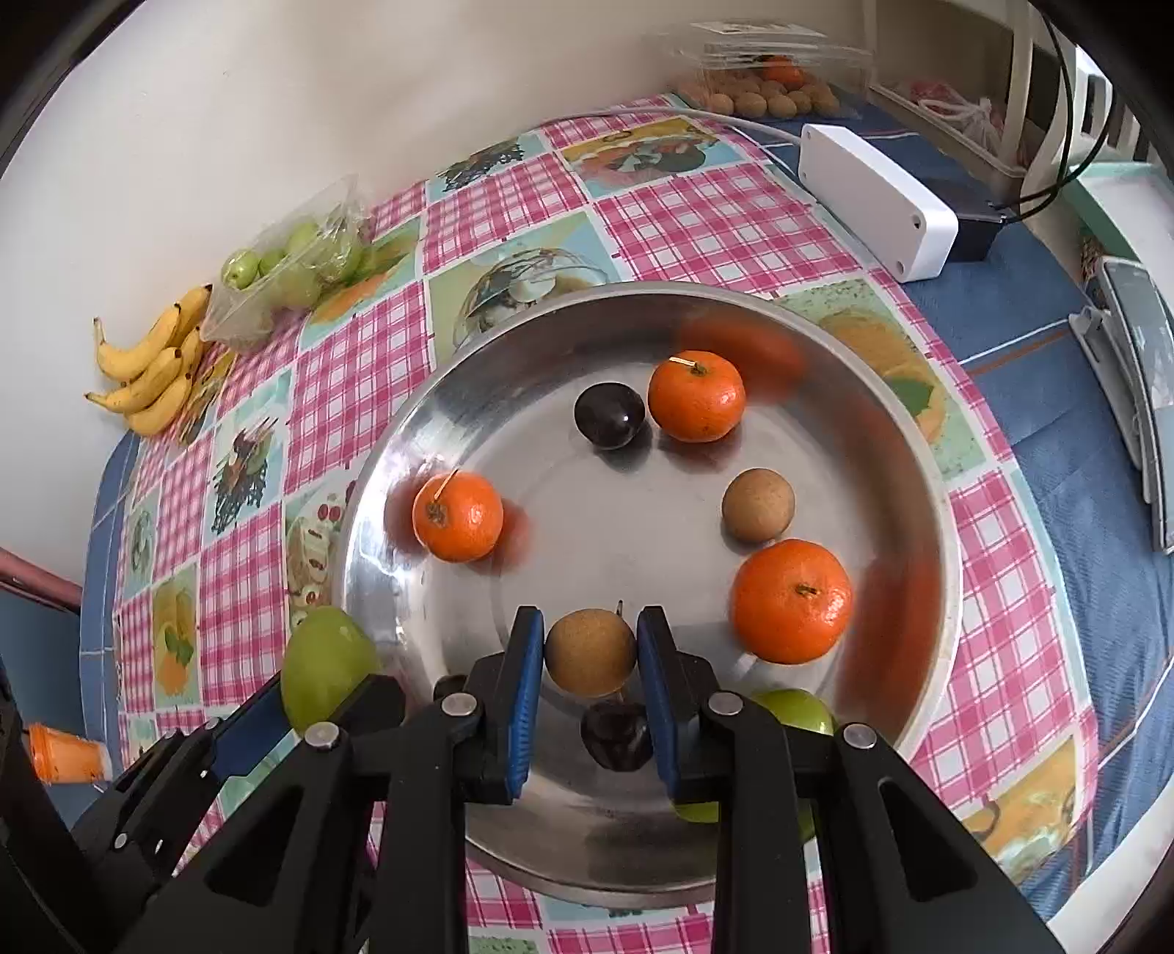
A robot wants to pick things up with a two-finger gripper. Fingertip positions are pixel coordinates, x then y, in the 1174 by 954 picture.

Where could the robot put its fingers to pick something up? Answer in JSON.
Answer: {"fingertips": [[598, 368], [631, 498]]}

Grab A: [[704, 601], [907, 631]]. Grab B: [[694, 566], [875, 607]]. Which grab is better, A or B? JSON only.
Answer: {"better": "B", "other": "blocked"}

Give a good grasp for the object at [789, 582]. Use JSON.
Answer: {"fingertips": [[740, 533], [825, 684]]}

